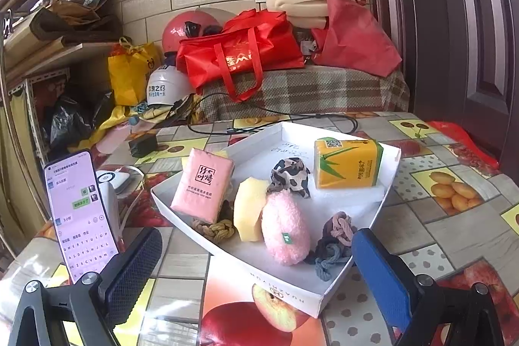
To put the lit phone on the opposite side of the pink tissue pack in the camera's view, should it be moved right or left?
Answer: right
If someone named the wrong side of the pink tissue pack for the lit phone from the camera's view, which side would a correction say: right or left?
Answer: left
Of the statements the lit phone is nearer or the spotted scrunchie is nearer, regarding closeness to the lens, which one holds?
Answer: the lit phone is nearer
